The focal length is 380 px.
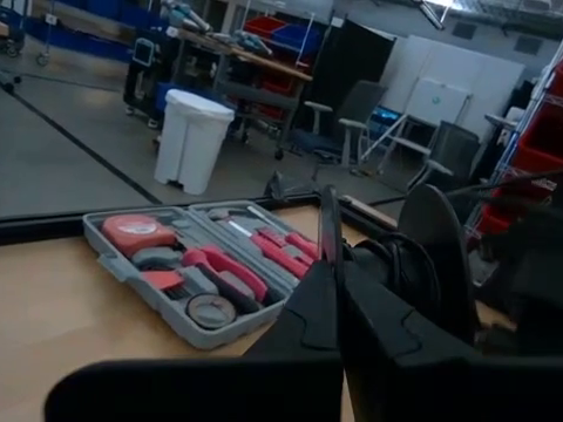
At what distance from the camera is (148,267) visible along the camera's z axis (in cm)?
36.0

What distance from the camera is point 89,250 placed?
0.38 m

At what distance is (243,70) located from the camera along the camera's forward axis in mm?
3793

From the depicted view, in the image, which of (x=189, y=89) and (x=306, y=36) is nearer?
(x=189, y=89)

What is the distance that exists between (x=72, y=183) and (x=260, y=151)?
236.1cm

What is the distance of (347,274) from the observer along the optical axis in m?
0.09

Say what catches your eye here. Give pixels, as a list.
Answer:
- disc [438,253]

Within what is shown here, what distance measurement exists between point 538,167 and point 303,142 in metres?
1.79

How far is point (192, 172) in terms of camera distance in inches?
104.01

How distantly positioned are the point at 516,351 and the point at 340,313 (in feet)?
0.78

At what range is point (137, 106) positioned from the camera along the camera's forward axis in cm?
379.0

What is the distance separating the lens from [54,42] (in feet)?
15.32

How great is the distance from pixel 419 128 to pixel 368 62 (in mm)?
1438

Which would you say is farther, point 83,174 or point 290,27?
point 290,27

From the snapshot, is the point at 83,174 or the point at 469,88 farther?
the point at 469,88

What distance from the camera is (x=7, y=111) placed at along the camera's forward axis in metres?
3.03

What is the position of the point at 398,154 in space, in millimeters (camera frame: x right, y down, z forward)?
(1533, -745, 4892)

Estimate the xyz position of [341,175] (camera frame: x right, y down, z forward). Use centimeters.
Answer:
(65.1, -38.2, 403.8)
